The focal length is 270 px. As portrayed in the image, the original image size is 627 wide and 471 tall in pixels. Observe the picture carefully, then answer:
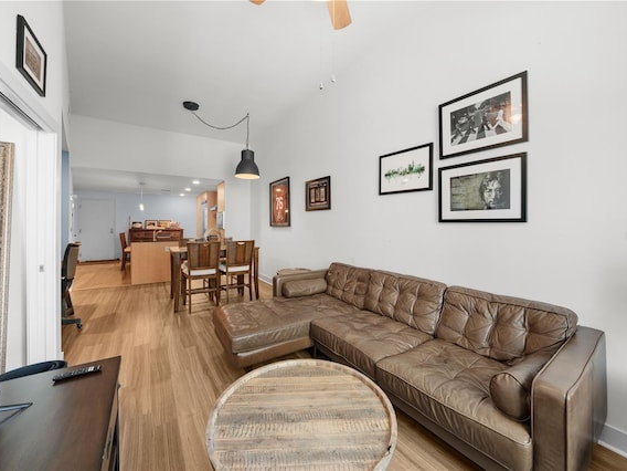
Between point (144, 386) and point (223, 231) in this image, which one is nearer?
point (144, 386)

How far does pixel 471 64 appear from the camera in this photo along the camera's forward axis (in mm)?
2010

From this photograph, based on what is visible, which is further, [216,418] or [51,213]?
[51,213]

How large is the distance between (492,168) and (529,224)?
17.6 inches

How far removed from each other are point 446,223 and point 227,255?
286cm

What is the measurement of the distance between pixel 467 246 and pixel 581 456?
1263 millimetres

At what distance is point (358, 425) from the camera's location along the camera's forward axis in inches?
39.4

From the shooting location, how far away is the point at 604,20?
57.3 inches

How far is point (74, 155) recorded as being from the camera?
4.14m

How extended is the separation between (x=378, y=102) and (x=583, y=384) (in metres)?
2.61

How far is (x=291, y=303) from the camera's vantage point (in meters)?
2.59

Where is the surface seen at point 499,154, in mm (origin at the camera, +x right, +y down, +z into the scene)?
(1293, -564, 1861)

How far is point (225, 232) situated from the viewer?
18.3ft

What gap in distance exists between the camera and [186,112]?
4.12 metres

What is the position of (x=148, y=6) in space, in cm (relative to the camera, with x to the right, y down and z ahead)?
(-138, -192, 221)

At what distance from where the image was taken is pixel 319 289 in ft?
9.61

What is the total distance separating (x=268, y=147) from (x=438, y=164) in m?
3.43

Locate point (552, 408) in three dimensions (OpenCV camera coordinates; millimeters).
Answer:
(892, 645, 1001)

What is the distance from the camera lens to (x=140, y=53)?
2796 millimetres

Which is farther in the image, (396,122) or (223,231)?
(223,231)

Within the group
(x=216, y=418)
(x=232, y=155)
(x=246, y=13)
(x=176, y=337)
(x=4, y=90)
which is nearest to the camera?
(x=216, y=418)

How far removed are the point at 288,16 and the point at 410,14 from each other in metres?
1.07

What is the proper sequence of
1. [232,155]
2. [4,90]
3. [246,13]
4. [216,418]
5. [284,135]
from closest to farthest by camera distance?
1. [216,418]
2. [4,90]
3. [246,13]
4. [284,135]
5. [232,155]
